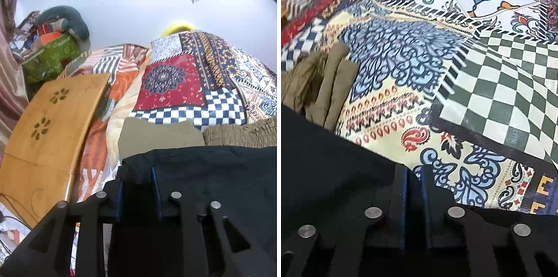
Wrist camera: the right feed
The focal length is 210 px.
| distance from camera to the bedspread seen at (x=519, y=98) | 15.9 cm |
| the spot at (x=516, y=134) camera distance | 15.0 cm |
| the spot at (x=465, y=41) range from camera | 19.0 cm |
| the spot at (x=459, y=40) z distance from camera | 19.0 cm |
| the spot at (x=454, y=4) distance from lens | 27.5 cm |
